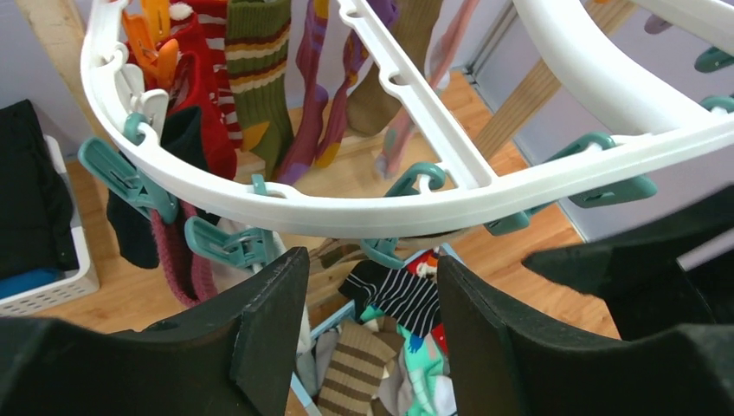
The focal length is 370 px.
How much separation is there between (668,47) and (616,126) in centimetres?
64.6

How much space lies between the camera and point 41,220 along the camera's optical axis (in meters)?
0.42

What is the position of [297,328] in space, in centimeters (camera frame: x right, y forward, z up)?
(-2.7, 13.1, -4.1)

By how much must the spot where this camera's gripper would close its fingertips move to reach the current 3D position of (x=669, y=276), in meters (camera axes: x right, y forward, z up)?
(0.178, 0.072, -0.020)

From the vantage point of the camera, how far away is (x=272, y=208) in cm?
11.4

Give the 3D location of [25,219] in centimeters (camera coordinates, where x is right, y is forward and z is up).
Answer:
(-39.3, 41.7, -0.9)

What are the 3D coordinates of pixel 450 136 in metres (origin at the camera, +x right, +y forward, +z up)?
(0.026, 0.128, 0.026)

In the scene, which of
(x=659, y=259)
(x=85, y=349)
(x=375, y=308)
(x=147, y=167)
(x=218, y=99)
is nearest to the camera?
(x=85, y=349)

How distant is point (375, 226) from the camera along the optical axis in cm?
11.5

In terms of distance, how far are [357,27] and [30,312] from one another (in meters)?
0.54

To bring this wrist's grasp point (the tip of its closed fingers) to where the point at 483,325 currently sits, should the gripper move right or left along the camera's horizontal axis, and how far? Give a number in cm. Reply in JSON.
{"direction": "right", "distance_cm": 2.6}

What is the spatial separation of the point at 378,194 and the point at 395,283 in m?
0.20

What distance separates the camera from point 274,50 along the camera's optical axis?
1.286 feet

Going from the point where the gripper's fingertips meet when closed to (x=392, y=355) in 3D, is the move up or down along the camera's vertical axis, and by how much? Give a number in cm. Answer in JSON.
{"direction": "down", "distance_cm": 17.4}

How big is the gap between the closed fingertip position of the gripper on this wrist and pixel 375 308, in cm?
39.5

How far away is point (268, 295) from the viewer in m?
0.10

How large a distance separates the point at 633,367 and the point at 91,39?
229mm

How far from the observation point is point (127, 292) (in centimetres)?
50.1

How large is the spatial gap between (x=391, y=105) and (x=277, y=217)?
18.46 inches

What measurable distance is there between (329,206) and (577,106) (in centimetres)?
80.9

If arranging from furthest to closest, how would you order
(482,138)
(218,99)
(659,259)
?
(482,138)
(218,99)
(659,259)

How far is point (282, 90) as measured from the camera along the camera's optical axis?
1.528 feet

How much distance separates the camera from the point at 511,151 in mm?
827

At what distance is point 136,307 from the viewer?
0.50m

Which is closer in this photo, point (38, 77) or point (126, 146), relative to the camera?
point (126, 146)

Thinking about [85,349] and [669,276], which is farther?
[669,276]
